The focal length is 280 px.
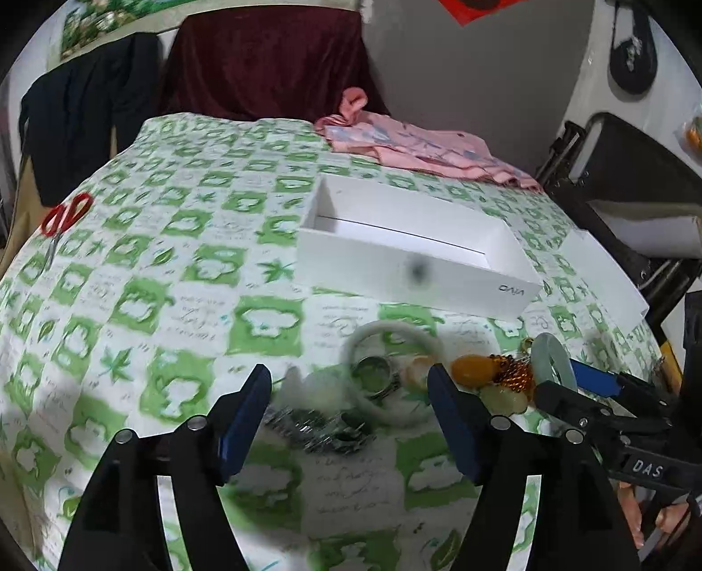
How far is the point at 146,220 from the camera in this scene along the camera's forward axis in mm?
209

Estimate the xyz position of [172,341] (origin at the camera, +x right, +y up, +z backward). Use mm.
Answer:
(-106, -32, -136)

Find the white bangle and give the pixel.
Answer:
[394,338]

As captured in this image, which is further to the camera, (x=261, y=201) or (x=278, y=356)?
(x=261, y=201)

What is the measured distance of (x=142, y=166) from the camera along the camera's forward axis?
11.66 inches

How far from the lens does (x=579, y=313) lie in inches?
9.38

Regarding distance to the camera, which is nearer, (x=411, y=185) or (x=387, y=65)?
(x=411, y=185)

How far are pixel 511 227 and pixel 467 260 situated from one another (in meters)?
0.160

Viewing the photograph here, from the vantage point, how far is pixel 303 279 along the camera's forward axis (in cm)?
18.6

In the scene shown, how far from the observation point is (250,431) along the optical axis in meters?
0.080

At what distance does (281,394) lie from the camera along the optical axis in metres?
0.132

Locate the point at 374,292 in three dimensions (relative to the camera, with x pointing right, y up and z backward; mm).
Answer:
(16, -5, -188)

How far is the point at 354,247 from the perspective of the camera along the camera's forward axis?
0.539 ft

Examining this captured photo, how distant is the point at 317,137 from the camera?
42.6 cm

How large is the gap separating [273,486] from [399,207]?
0.227m

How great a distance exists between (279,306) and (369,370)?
0.070 m

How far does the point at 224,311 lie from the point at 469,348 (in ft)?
0.549

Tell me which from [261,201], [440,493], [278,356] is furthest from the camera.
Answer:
[261,201]
